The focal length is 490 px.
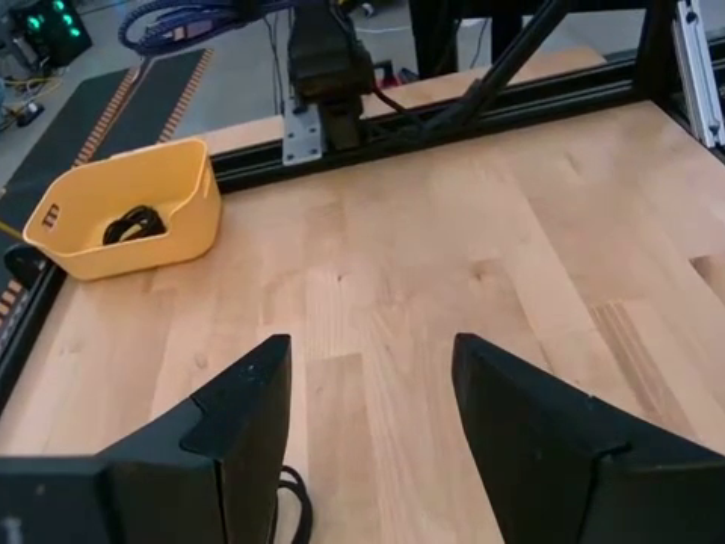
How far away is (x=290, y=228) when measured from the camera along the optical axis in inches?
21.66

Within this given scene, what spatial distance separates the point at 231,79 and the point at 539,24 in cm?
285.5

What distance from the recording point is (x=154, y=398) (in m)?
0.420

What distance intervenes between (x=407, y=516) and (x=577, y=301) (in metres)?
0.221

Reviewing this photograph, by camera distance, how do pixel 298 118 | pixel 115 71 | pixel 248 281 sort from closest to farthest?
pixel 248 281, pixel 298 118, pixel 115 71

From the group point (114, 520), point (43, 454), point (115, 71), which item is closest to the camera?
point (114, 520)

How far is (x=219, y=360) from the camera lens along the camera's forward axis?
43.7 cm

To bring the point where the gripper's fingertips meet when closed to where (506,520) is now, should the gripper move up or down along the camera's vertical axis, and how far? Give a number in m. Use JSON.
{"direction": "down", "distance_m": 0.021}

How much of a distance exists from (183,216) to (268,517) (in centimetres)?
45.5

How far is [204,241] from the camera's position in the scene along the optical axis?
533mm

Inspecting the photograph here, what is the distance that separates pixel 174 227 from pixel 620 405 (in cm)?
42.3

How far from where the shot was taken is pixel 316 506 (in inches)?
13.11

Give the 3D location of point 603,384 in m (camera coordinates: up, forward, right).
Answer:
(-0.081, 0.361, 0.171)

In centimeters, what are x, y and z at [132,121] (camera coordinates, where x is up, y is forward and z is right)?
(91.6, 287.9, -140.5)

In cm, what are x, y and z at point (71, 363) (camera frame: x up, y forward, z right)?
(-9.2, 46.6, -29.1)

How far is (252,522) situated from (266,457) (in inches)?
0.40

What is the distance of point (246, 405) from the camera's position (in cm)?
6.9

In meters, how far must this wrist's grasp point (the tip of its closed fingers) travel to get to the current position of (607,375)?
0.314

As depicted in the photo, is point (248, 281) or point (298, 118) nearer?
point (248, 281)

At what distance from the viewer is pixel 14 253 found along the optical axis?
22.05 inches

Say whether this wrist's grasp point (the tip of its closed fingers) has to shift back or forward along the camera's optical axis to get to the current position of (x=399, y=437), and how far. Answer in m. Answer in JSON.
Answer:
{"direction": "forward", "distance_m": 0.248}

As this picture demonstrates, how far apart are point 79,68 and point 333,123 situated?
13.817 feet

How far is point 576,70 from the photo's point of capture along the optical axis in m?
0.632

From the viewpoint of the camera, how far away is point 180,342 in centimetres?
46.0

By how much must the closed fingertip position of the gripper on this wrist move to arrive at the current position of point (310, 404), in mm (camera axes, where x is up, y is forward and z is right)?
(-86, 280, -45)

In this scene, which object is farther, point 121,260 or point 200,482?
point 121,260

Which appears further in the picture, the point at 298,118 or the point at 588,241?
the point at 298,118
